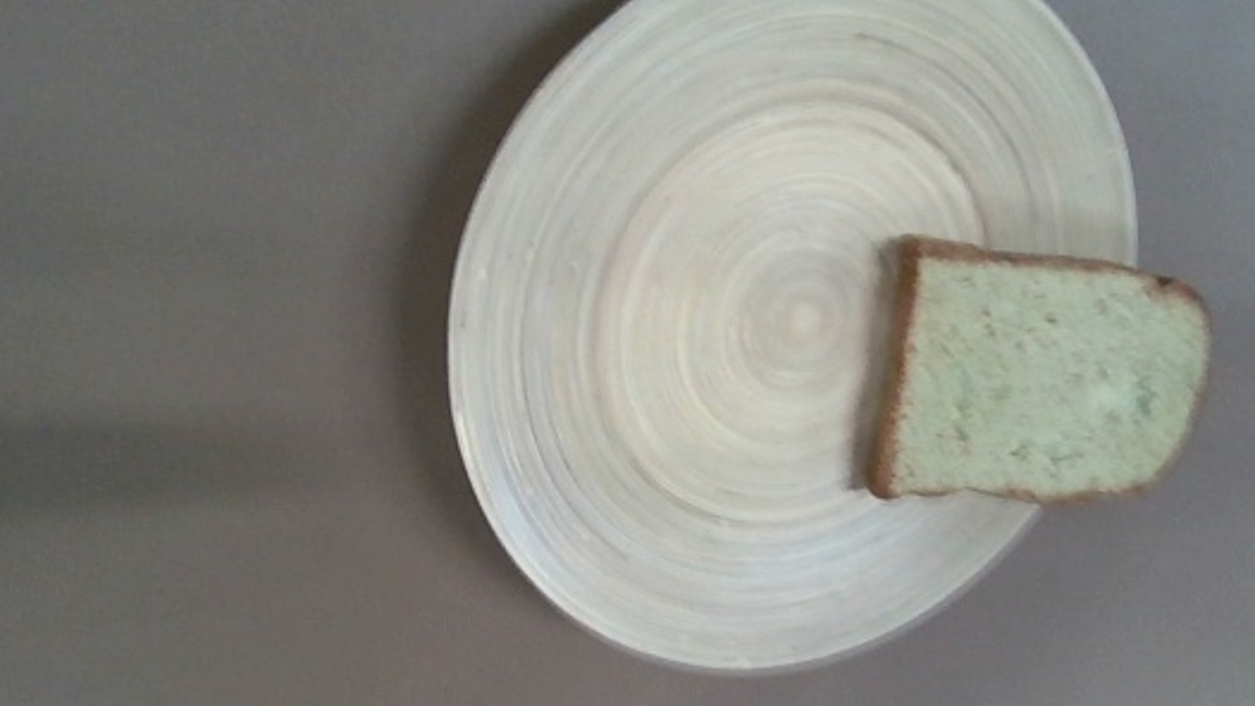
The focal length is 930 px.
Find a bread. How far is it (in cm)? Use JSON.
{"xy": [1051, 373], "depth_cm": 40.2}
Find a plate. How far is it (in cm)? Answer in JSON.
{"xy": [826, 91], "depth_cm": 35.3}
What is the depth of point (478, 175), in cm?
33.8
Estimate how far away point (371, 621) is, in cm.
38.3
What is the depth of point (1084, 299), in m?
0.393
